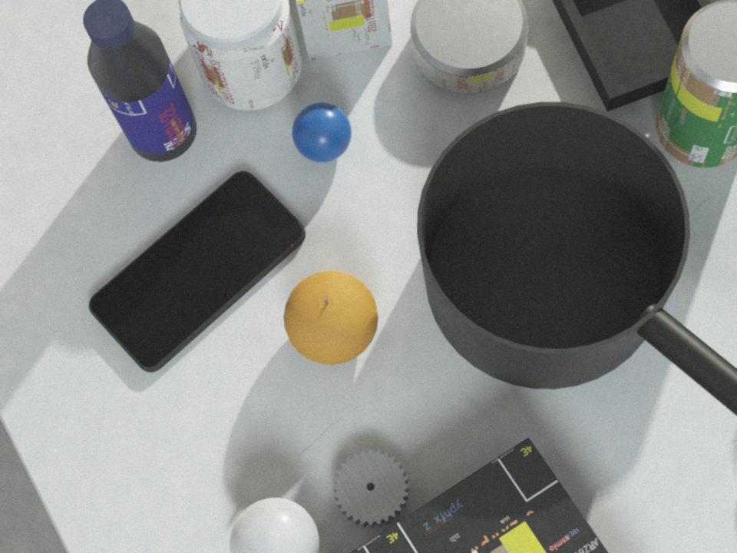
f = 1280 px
viewer distance to the ball seen at <322, 132> = 0.897 metres
the spot at <403, 130> depth value = 0.938 metres
d(the phone seen at <196, 270>, the gear seen at <365, 478>) = 0.192 metres
the bottle seen at <138, 82> to the ball seen at <322, 132> straight line = 0.134 metres
lens-to-phone seen at <196, 270> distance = 0.904 metres
real distance the spot at <591, 192> to the spot at <226, 503> = 0.333 metres
